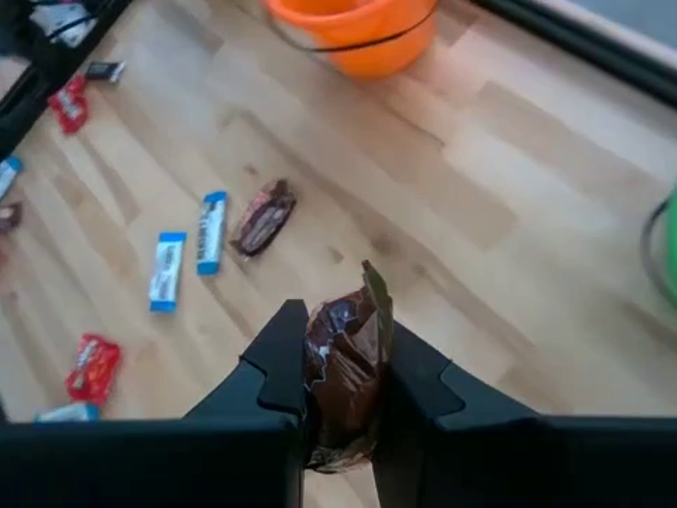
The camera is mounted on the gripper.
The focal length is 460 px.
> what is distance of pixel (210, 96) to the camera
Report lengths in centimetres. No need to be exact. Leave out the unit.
56
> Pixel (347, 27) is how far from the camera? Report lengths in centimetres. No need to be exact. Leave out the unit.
36
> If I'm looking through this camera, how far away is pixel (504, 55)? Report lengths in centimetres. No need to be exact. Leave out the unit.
45
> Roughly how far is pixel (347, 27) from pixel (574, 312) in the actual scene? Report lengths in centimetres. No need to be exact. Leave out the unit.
29
